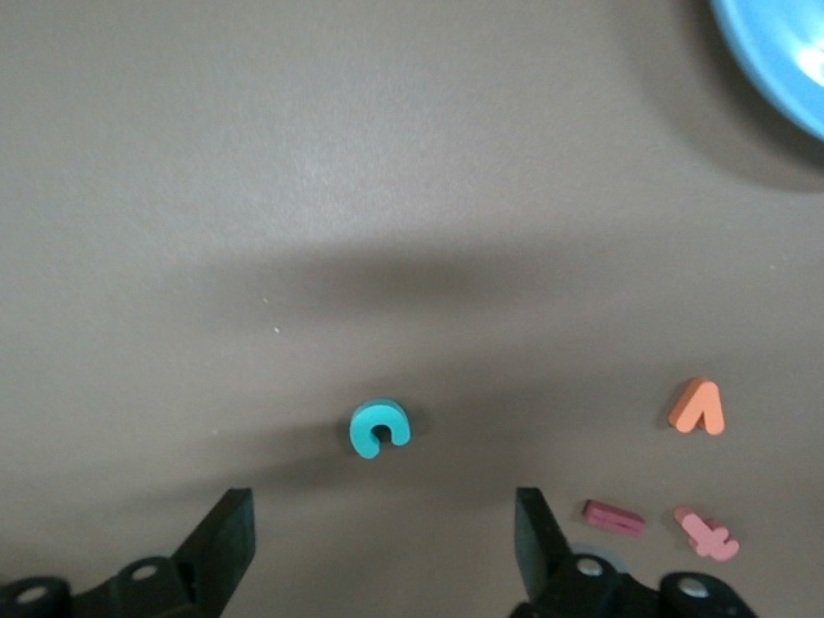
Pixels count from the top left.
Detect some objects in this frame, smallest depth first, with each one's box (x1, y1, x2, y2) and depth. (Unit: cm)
1. light blue foam piece: [349, 399, 411, 460]; 20.7 cm
2. orange foam letter: [668, 377, 725, 435]; 21.8 cm

